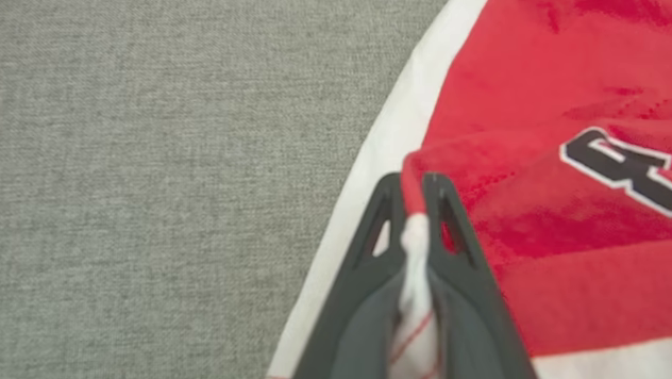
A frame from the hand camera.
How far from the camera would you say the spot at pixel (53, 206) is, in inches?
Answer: That's 6.0in.
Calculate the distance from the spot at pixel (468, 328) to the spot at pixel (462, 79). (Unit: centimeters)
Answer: Roughly 10.3cm.
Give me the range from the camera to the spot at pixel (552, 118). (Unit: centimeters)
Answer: Roughly 15.1cm.
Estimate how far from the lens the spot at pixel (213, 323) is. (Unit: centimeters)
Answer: It's 14.1cm away.
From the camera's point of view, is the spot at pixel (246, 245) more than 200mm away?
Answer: No
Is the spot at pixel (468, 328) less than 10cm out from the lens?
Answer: Yes
